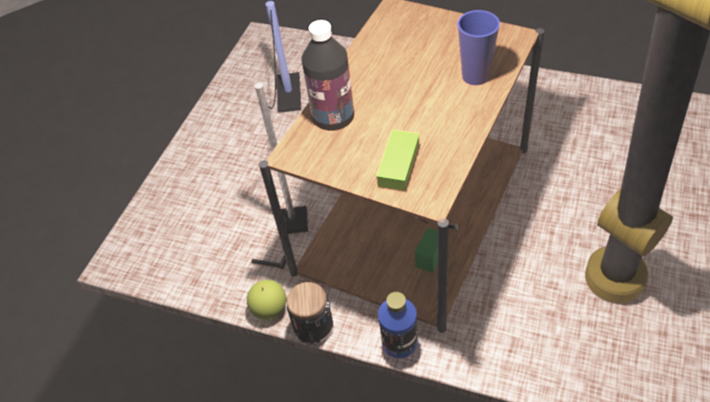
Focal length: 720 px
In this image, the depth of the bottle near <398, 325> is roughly 1.2m.
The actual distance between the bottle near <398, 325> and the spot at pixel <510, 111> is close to 0.6m.
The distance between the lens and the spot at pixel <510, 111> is 1.6m.
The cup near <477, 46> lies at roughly 1.1m from the camera.
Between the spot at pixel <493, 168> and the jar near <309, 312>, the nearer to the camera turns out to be the jar near <309, 312>.
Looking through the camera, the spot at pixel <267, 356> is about 2.1m away.
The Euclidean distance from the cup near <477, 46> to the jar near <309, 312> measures 0.5m.
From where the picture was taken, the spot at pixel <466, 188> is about 1.4m away.
